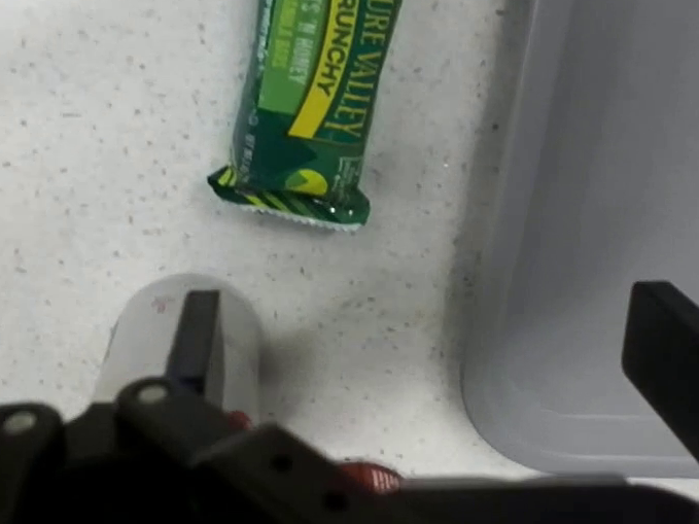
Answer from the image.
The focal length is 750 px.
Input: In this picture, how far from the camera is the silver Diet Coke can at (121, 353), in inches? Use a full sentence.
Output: The camera sees the silver Diet Coke can at (121, 353) at a depth of 9.7 inches.
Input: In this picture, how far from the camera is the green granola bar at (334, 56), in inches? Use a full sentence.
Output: The camera sees the green granola bar at (334, 56) at a depth of 8.7 inches.
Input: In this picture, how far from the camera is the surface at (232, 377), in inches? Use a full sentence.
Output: The camera sees the surface at (232, 377) at a depth of 9.6 inches.
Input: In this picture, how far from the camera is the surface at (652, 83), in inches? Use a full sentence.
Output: The camera sees the surface at (652, 83) at a depth of 10.1 inches.
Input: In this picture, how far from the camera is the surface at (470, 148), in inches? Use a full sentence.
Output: The camera sees the surface at (470, 148) at a depth of 10.5 inches.
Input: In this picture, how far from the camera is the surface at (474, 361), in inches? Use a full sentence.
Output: The camera sees the surface at (474, 361) at a depth of 11.5 inches.
